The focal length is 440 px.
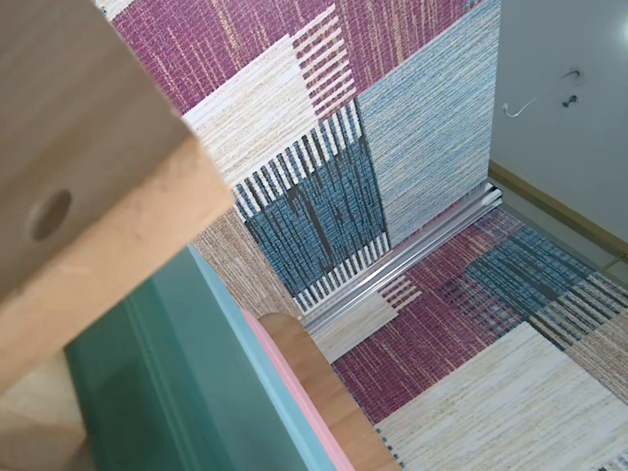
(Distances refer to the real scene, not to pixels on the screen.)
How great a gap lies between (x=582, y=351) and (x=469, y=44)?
48.1cm

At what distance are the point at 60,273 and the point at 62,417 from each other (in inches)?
1.48

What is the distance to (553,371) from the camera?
82.4 centimetres

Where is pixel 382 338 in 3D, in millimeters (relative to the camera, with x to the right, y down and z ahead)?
(120, 191, 925)

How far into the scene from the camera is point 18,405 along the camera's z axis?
0.213ft

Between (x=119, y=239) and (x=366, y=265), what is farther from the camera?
(x=366, y=265)

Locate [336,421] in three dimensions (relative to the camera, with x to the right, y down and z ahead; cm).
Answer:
(1.6, 15.8, 41.0)

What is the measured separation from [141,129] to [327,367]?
40.0 centimetres

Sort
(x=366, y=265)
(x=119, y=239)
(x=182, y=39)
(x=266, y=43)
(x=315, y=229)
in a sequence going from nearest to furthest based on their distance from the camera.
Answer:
1. (x=119, y=239)
2. (x=182, y=39)
3. (x=266, y=43)
4. (x=315, y=229)
5. (x=366, y=265)

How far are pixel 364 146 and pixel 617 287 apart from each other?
46.9 centimetres

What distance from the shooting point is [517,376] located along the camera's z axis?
83.3 centimetres

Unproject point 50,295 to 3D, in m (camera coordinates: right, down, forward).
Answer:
(-0.037, 0.008, 0.054)

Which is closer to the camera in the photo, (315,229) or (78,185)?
(78,185)

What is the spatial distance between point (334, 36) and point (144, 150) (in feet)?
1.807

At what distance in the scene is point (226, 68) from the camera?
0.499m

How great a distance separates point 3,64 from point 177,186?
0.233 feet

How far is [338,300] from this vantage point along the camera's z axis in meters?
0.968

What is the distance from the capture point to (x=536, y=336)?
0.859 metres

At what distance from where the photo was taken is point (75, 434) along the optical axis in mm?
77

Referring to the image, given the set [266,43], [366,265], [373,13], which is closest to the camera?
[266,43]

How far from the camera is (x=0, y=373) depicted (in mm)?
56

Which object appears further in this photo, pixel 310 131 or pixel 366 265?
pixel 366 265

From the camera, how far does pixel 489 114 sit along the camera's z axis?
85.2 cm
